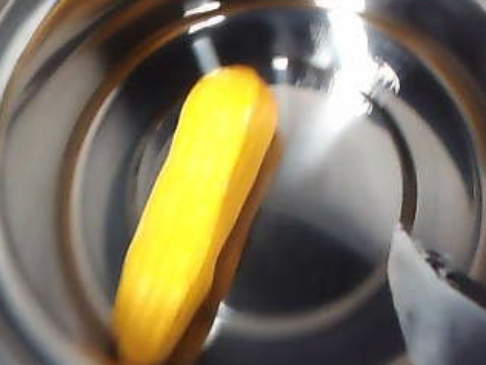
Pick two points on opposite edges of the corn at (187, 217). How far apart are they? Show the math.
Actual span: about 3.7 cm
Edges: (148, 201), (228, 234)
Span in the image = sqrt((228 - 148)^2 + (234 - 201)^2) = 87 px
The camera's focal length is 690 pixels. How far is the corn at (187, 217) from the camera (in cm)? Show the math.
Distance from the camera = focal length * actual span / span in the image = 690 * 3.7 / 87 = 29.3 cm
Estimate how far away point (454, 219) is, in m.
0.305
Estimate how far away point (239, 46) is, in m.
0.347
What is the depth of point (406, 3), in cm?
29.7
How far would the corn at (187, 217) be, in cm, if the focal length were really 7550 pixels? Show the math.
Distance from the camera = focal length * actual span / span in the image = 7550 * 3.7 / 87 = 321.1 cm
